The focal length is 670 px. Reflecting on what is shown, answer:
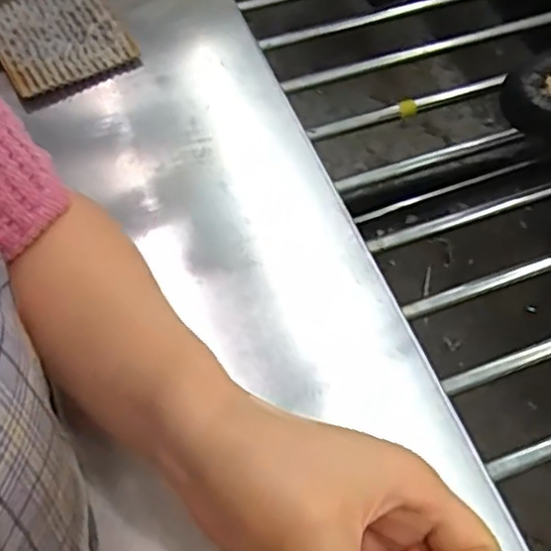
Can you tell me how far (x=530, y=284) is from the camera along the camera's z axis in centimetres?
73.1

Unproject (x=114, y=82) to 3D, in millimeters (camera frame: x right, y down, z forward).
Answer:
(-153, -183, 619)

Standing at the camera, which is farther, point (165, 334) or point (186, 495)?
point (165, 334)

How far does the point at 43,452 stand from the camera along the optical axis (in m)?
0.29

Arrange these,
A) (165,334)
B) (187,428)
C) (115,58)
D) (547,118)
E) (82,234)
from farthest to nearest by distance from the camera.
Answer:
(115,58)
(547,118)
(82,234)
(165,334)
(187,428)

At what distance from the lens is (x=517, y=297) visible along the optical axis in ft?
2.45

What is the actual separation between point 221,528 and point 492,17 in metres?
0.67

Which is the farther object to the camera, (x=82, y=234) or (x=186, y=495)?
(x=82, y=234)

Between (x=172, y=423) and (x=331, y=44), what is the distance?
611 millimetres

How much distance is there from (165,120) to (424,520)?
0.50 metres

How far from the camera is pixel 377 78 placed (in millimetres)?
878

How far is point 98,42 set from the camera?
0.59 meters

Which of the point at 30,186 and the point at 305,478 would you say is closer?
the point at 305,478

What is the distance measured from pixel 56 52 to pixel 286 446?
46.3cm

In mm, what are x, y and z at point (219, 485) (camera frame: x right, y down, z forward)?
(-21, 76, 257)

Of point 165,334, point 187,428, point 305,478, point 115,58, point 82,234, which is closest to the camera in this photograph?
point 305,478

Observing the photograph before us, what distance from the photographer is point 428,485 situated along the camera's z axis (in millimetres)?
263

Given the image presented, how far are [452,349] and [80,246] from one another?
47.8 cm

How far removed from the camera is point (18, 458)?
27.7 cm

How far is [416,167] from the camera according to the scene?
1.973 feet

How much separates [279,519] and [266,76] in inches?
16.82

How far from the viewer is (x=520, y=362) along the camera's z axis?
0.53 m

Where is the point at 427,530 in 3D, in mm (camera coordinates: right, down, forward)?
(56, 93, 262)
